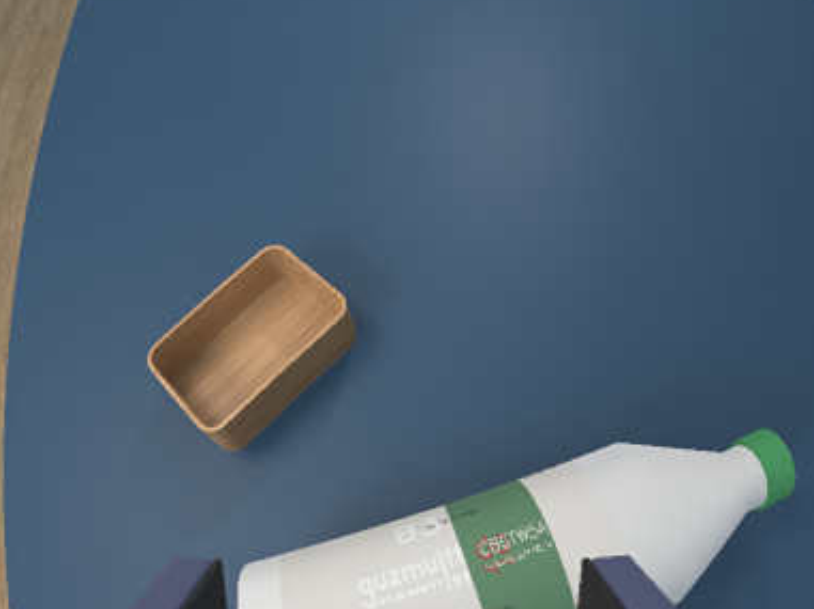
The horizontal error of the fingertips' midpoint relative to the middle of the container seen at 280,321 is 146 millimeters.
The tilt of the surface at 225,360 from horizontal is 0°.
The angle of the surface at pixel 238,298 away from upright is 1°.
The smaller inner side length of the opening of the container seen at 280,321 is 54 millimeters.
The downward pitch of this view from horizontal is 59°.
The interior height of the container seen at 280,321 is 26 millimeters.
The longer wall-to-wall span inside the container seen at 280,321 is 82 millimeters.
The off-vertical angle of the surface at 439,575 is 80°.
